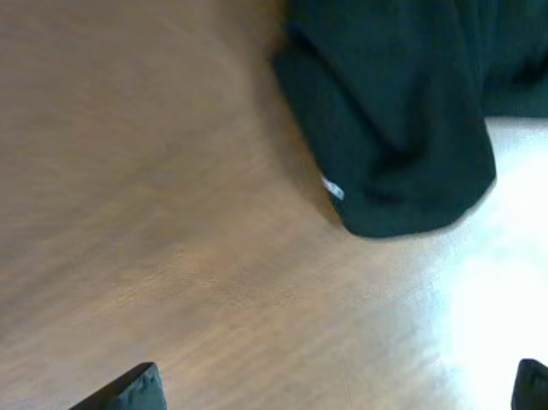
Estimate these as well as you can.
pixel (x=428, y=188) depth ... 25.6 cm
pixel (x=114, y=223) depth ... 26.2 cm
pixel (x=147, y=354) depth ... 26.7 cm
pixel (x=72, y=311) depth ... 26.0 cm
